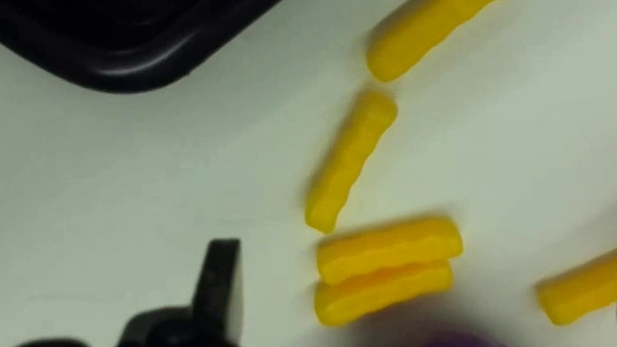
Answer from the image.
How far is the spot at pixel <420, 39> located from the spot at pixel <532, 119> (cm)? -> Roughly 5 centimeters
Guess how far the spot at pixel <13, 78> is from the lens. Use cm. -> Roughly 24 centimeters
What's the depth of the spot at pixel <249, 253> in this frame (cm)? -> Roughly 27 centimeters
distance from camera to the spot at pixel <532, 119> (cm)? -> Roughly 25 centimeters
